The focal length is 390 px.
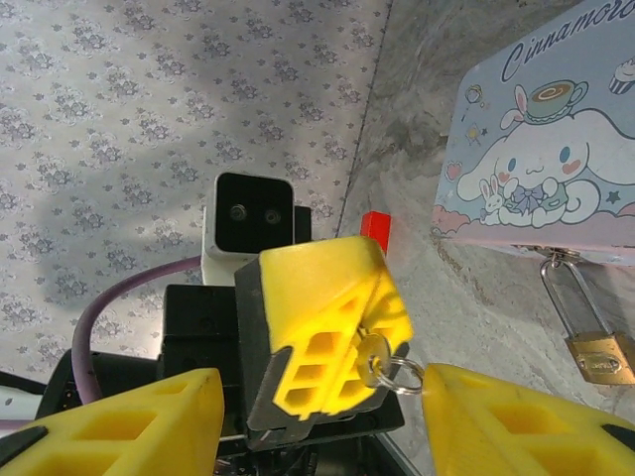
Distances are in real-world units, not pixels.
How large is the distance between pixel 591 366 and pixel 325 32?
0.720 meters

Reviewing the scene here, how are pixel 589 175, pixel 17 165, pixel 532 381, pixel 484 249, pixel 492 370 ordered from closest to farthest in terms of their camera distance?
1. pixel 589 175
2. pixel 532 381
3. pixel 492 370
4. pixel 484 249
5. pixel 17 165

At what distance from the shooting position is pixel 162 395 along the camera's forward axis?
0.249 feet

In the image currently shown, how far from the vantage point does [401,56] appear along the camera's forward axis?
0.617m

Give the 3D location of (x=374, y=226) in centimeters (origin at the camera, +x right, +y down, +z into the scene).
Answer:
(7.4, -1.6, 51.3)

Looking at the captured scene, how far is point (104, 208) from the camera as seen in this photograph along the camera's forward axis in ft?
2.140

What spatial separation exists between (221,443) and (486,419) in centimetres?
11.4

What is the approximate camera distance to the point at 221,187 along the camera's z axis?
0.630 ft

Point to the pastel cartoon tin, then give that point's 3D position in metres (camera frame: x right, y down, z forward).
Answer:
(536, 160), at (0.116, -0.042, 0.205)

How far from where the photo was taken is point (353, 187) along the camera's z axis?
2.261ft

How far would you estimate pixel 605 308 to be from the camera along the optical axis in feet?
0.741

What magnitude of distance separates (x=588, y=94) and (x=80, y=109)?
0.710 meters

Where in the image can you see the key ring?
[399, 377]

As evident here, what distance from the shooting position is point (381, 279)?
0.111 metres

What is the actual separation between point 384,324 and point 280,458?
0.325m

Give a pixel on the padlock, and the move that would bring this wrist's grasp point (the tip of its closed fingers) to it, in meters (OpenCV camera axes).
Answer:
[600,355], offset (0.149, 0.027, 0.110)

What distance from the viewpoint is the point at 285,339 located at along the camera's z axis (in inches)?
4.25

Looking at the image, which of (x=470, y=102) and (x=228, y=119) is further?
(x=228, y=119)

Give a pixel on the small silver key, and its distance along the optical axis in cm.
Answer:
[374, 347], 12.0 cm

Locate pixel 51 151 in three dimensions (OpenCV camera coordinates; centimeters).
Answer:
(-44.0, -14.4, 63.0)

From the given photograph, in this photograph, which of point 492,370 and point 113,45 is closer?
point 492,370
